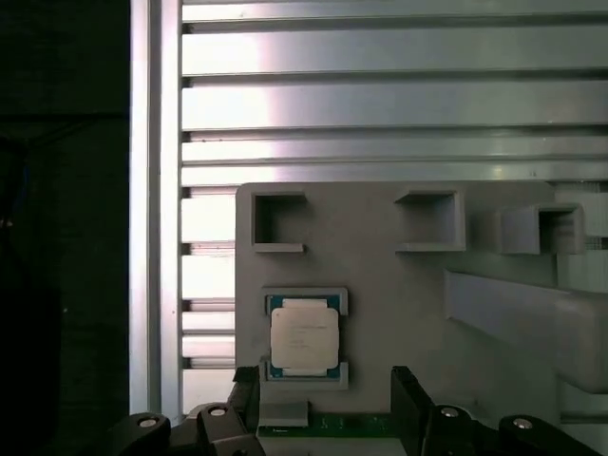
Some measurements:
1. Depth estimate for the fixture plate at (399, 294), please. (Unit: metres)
About 0.253 metres from the camera.
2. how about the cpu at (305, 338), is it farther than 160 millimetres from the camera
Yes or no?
Yes.
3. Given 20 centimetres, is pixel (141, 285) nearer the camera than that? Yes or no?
No.
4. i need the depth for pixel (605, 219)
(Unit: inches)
Approximately 10.2 inches.
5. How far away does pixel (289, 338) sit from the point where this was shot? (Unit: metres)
Close to 0.239 metres.
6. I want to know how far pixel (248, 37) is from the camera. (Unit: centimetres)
Close to 27.0 centimetres.
